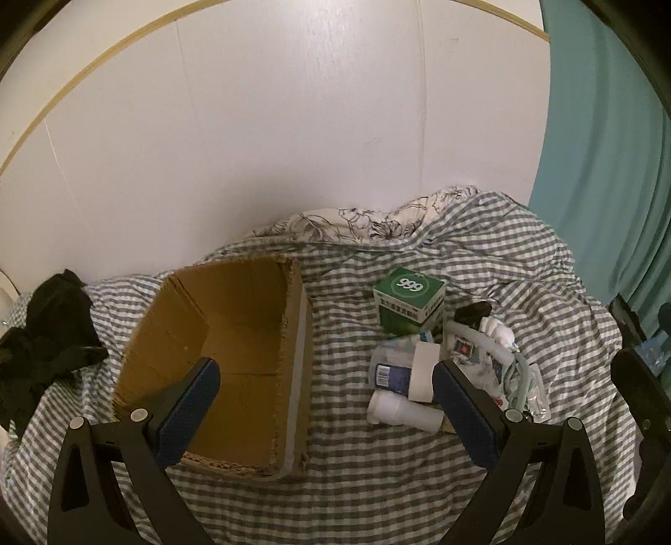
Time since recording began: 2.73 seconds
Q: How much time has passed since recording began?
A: 2.73 seconds have passed since recording began.
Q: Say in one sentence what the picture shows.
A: An open gripper faces a checked cloth holding an empty cardboard box and a pile of small items, including a green and white box and a white bottle.
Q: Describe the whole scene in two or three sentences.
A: A rumpled black and white checked cloth covers a surface in front of a pale panelled wall, with a blue-green curtain on the right. An open, empty cardboard box sits left of centre, and a cluster of small items, including a green and white box and a white bottle, lies to its right. Some black fabric is at the far left, and dark gripper fingers reach in from the bottom of the view.
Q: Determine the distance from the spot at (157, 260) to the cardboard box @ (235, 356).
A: 36.5 centimeters
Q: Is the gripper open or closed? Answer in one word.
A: Open
